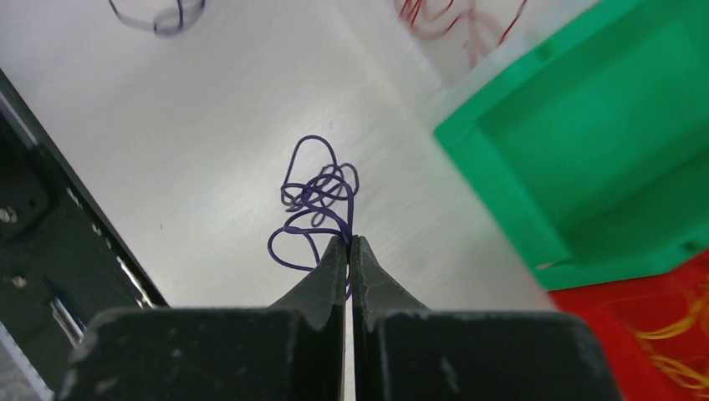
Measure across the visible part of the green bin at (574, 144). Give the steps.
Actual size ≈ 13.7 cm
Opposite edges: (572, 22), (572, 286)
Size in pixels = 286 - 22 = 264 px
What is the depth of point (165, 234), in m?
0.28
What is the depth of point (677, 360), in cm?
21.2
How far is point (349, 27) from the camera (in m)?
0.26
